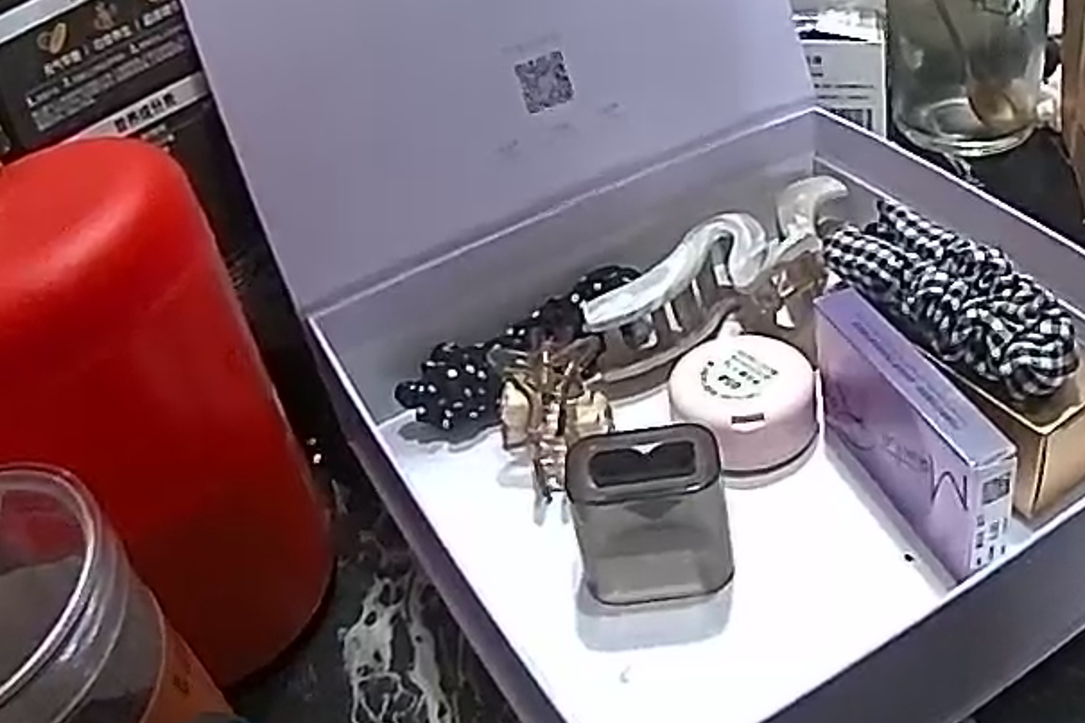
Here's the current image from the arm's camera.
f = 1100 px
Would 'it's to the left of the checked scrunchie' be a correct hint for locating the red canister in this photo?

Yes.

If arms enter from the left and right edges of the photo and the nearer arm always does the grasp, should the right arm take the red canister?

No.

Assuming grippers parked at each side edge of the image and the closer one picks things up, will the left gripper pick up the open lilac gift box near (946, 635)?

No.

